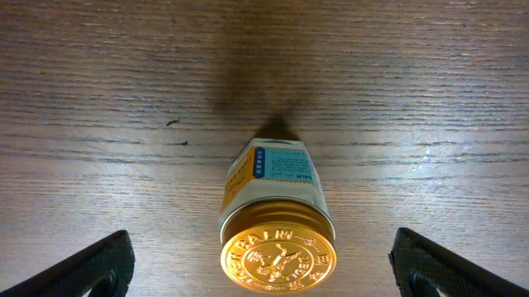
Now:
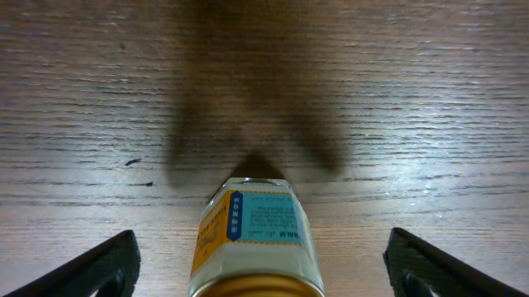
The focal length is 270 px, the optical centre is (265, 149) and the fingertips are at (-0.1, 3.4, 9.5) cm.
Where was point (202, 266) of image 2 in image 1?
[233, 198]
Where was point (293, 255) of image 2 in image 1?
[308, 190]
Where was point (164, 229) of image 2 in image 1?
[194, 188]
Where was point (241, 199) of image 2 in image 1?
[264, 152]
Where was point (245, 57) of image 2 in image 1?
[271, 30]
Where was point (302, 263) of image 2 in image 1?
[315, 197]
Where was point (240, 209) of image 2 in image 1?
[263, 159]
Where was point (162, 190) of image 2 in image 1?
[195, 150]
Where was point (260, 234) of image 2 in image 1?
[280, 175]
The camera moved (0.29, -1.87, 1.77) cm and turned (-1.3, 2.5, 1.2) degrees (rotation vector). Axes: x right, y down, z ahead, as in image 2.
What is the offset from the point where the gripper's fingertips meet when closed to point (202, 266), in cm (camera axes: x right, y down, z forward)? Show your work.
Match in image 1: (233, 198)
Lens distortion: small
Without the rotation = (233, 198) rotated by (1.3, -2.5, -1.2) degrees = (222, 193)
Parallax in y = 193 - 266 = -73 px
Pixels from centre = 193 - 149 = 44 px
Depth = (focal length * move down - pixels from centre * move ahead) / parallax = (270 * (-1.87) - 44 * 1.77) / (-73) = (-504.9 - 77.88) / (-73) = -582.78 / (-73) = 8.0 cm
Right of the camera = (x - centre x) * depth / focal length = (202 - 265) * 8.0 / 270 = -1.9 cm
Down from the camera = (y - centre y) * depth / focal length = (266 - 149) * 8.0 / 270 = 3.5 cm
From the fingertips = (right, down, depth) - fingertips = (-1.9, 3.5, 8.0) - (-0.1, 3.4, 9.5) = (-1.8, 0.1, -1.5) cm
Would closing now pinch that exact spot? yes
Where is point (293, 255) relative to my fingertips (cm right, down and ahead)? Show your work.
Match in image 1: (308, 190)
Lens distortion: small
Without the rotation = (308, 190) rotated by (1.3, -2.5, -1.2) degrees = (297, 183)
Parallax in y = 183 - 255 = -72 px
Pixels from centre = 183 - 149 = 34 px
Depth = (focal length * move down - pixels from centre * move ahead) / parallax = (270 * (-1.87) - 34 * 1.77) / (-72) = (-504.9 - 60.18) / (-72) = -565.08 / (-72) = 7.8 cm
Right of the camera = (x - centre x) * depth / focal length = (293 - 265) * 7.8 / 270 = 0.8 cm
Down from the camera = (y - centre y) * depth / focal length = (255 - 149) * 7.8 / 270 = 3.1 cm
From the fingertips = (right, down, depth) - fingertips = (0.8, 3.1, 7.8) - (-0.1, 3.4, 9.5) = (0.9, -0.3, -1.7) cm
Would closing now pinch that exact spot? yes
